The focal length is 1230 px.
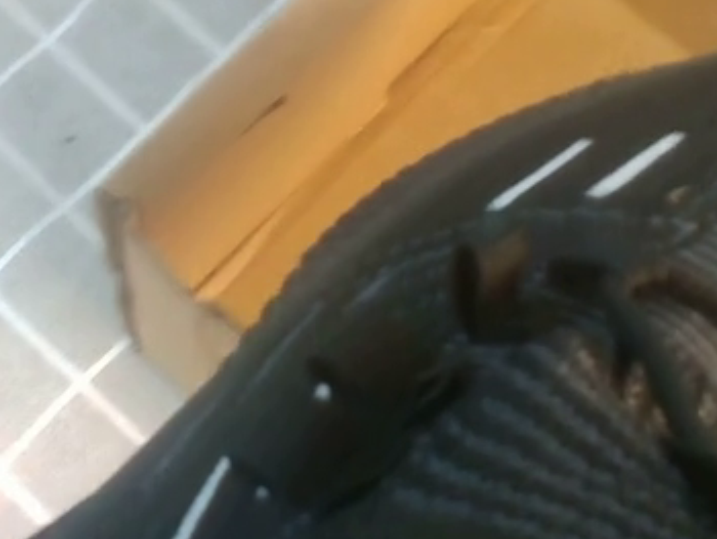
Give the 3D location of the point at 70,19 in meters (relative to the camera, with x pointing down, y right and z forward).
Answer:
(-0.088, -0.101, 0.436)

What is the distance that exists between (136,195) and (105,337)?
12.9 centimetres

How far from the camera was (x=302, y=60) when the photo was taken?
0.31 metres

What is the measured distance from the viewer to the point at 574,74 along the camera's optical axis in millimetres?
444

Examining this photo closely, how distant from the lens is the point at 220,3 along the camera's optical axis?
44.4 centimetres

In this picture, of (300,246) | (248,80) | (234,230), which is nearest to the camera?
(248,80)

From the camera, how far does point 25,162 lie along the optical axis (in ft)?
1.37

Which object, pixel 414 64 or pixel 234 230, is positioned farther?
pixel 414 64

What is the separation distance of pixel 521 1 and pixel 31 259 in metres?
0.19

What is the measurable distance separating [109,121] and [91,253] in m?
0.05

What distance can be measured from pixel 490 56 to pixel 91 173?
0.474 ft

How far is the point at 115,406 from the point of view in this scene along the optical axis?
39.3 centimetres

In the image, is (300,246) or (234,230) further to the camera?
(300,246)

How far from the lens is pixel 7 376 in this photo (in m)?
0.39

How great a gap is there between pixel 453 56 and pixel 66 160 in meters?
0.14

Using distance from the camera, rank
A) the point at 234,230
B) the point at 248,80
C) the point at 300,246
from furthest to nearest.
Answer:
the point at 300,246, the point at 234,230, the point at 248,80

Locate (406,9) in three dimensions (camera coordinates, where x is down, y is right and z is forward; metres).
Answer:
(-0.074, 0.013, 0.367)

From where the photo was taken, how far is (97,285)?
40.5cm

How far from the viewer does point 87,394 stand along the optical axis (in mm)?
393

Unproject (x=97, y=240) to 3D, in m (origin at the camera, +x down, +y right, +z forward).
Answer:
(-0.010, -0.088, 0.410)

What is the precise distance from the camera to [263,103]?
307 mm

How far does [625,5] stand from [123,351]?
0.701 feet
